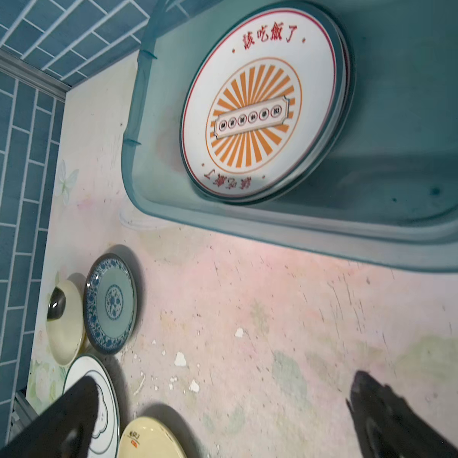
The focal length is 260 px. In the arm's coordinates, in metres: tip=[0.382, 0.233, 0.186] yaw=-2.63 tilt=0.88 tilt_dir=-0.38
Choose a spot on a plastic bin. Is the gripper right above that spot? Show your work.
Plastic bin: at (443, 186)
Where the gripper would land: (333, 328)
Error right in the image ~ 0.087 m
Error up in the image ~ 0.105 m
Image right, in the arm's axes = (cos(yaw), sin(yaw)) = (cos(-2.63), sin(-2.63)) = (-0.872, -0.490)
Image up, in the arm's axes = (-sin(yaw), cos(yaw)) = (0.490, -0.872)
Move = error right * image right + error up * image up = 0.087 * (-0.872, -0.490) + 0.105 * (0.490, -0.872) = (-0.024, -0.134) m
New position = tip + move = (0.382, 0.233) + (-0.024, -0.134) = (0.358, 0.099) m
Length of the move = sqrt((-0.024)**2 + (-0.134)**2) = 0.136 m
Lined up (within 0.02 m)? 0.136 >= 0.02, so no
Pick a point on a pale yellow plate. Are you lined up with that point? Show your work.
Pale yellow plate: at (148, 439)
Where the gripper would land: (333, 328)
Error right in the image ~ -0.248 m
Error up in the image ~ -0.159 m
Image right, in the arm's axes = (cos(yaw), sin(yaw)) = (cos(-2.63), sin(-2.63)) = (-0.872, -0.490)
Image up, in the arm's axes = (-sin(yaw), cos(yaw)) = (0.490, -0.872)
Move = error right * image right + error up * image up = -0.248 * (-0.872, -0.490) + (-0.159) * (0.490, -0.872) = (0.138, 0.260) m
New position = tip + move = (0.382, 0.233) + (0.138, 0.260) = (0.520, 0.493) m
Length of the move = sqrt(0.138**2 + 0.260**2) = 0.294 m
Lined up (within 0.02 m)? 0.294 >= 0.02, so no
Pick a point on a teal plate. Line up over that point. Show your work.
Teal plate: at (110, 291)
Where the gripper would land: (333, 328)
Error right in the image ~ -0.350 m
Error up in the image ~ 0.024 m
Image right, in the arm's axes = (cos(yaw), sin(yaw)) = (cos(-2.63), sin(-2.63)) = (-0.872, -0.490)
Image up, in the arm's axes = (-sin(yaw), cos(yaw)) = (0.490, -0.872)
Move = error right * image right + error up * image up = -0.350 * (-0.872, -0.490) + 0.024 * (0.490, -0.872) = (0.317, 0.151) m
New position = tip + move = (0.382, 0.233) + (0.317, 0.151) = (0.699, 0.384) m
Length of the move = sqrt(0.317**2 + 0.151**2) = 0.351 m
Lined up before the move (within 0.02 m)? 0.351 >= 0.02, so no
